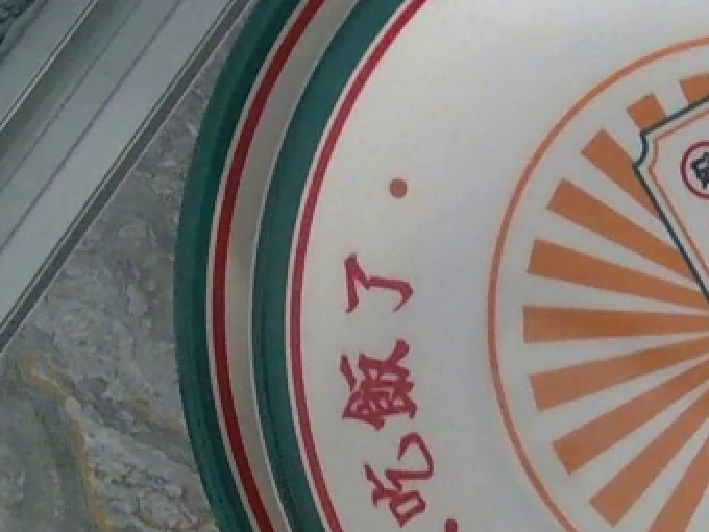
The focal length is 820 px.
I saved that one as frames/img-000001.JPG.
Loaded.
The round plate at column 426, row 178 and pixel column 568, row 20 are 40 mm apart.
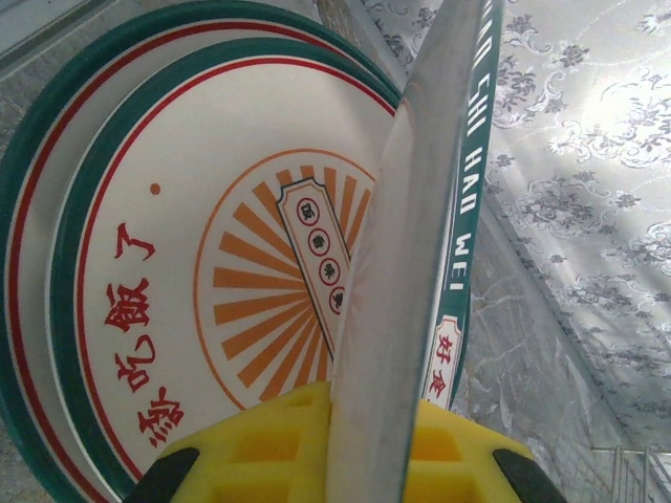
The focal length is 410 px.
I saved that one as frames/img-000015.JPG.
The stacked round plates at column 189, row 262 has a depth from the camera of 128 mm.
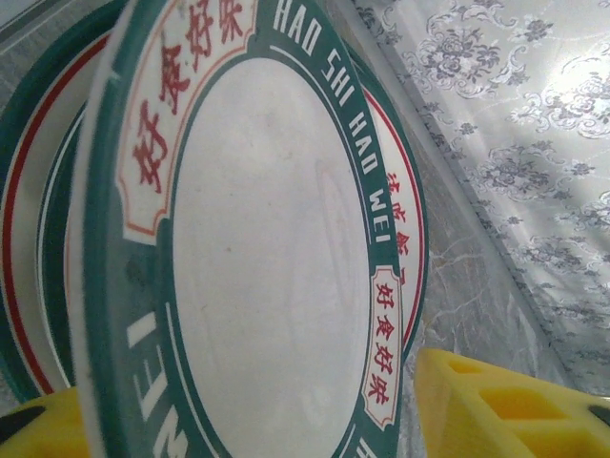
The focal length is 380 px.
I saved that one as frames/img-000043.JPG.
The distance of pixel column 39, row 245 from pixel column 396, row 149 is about 163 mm.
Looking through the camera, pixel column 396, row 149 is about 201 mm away.
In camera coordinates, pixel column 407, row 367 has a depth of 263 mm.
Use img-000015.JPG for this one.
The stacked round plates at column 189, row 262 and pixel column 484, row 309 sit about 231 mm from each other.
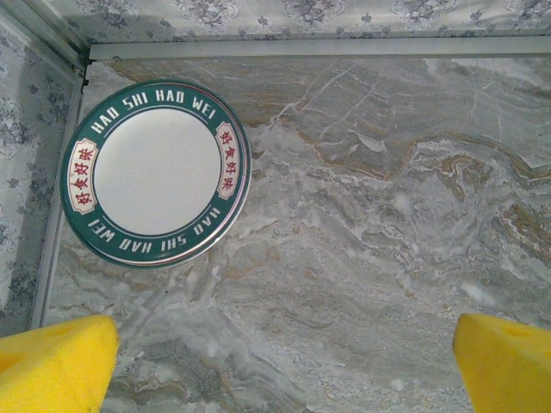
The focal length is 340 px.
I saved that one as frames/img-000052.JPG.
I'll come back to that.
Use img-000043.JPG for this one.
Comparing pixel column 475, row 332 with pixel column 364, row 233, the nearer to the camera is pixel column 364, row 233.
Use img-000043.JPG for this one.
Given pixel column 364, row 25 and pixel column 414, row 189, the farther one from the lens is pixel column 364, row 25.
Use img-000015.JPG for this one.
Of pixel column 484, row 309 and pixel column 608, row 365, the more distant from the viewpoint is pixel column 608, row 365.
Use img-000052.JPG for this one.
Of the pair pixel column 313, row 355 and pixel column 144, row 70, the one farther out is pixel column 144, row 70.
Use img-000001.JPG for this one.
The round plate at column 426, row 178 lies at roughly 141 mm from the camera.
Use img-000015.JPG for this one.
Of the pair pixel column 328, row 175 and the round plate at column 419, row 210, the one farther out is pixel column 328, row 175.
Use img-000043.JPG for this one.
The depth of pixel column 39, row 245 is 99 mm.
